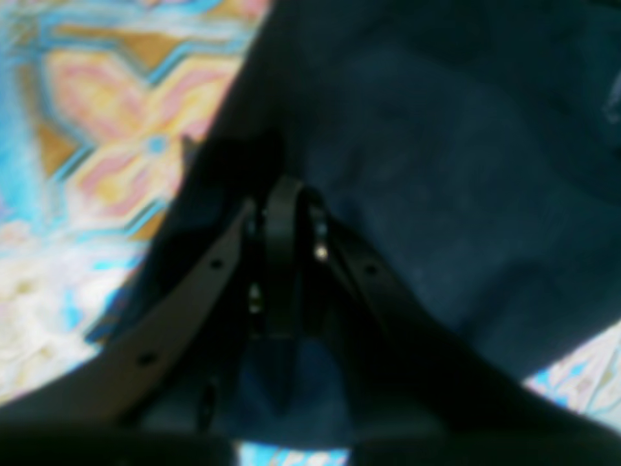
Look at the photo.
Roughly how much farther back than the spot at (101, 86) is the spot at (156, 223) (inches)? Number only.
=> 0.9
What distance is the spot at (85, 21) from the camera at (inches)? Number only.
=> 4.4
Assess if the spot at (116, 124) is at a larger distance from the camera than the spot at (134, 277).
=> Nope
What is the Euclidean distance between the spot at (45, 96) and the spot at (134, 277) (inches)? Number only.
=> 3.0
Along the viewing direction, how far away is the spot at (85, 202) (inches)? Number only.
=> 5.2
